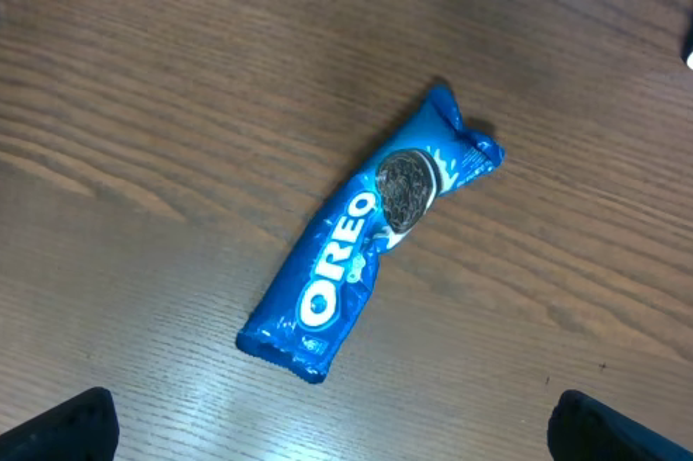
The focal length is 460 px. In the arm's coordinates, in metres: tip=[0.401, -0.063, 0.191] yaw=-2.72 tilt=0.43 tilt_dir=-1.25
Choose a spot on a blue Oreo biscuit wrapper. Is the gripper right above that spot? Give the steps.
Blue Oreo biscuit wrapper: at (437, 155)
Where the gripper would land: (316, 302)
Error right in the picture ~ 0.069 m
Error up in the picture ~ 0.085 m
Picture right, in the arm's axes = (cos(yaw), sin(yaw)) = (cos(-2.72), sin(-2.72)) = (-0.912, -0.409)
Picture up, in the arm's axes = (-sin(yaw), cos(yaw)) = (0.409, -0.912)
Move = error right * picture right + error up * picture up = 0.069 * (-0.912, -0.409) + 0.085 * (0.409, -0.912) = (-0.028, -0.106) m
Goal = tip + move = (0.401, -0.063) + (-0.028, -0.106) = (0.373, -0.169) m
Length of the move = sqrt((-0.028)**2 + (-0.106)**2) = 0.110 m
Lined up (within 0.02 m)? 0.110 >= 0.02, so no
